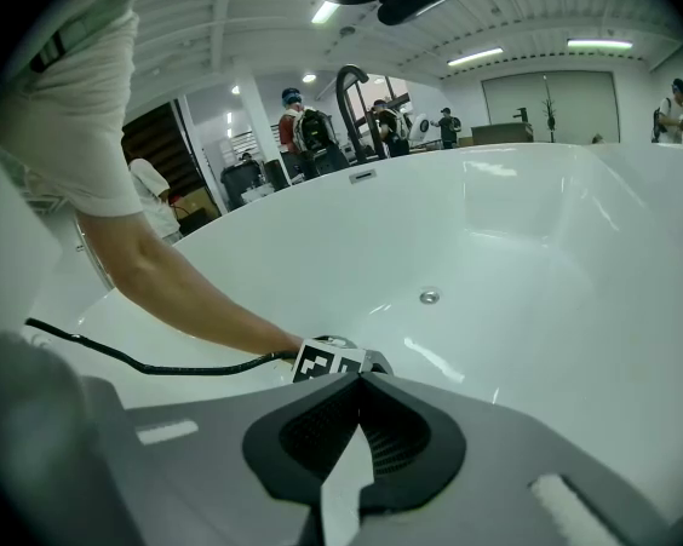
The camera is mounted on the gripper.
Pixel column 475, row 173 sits 27.9 inches from the camera.
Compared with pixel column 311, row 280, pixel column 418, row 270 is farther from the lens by 6.4 inches.
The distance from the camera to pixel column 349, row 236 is 21.9 inches.
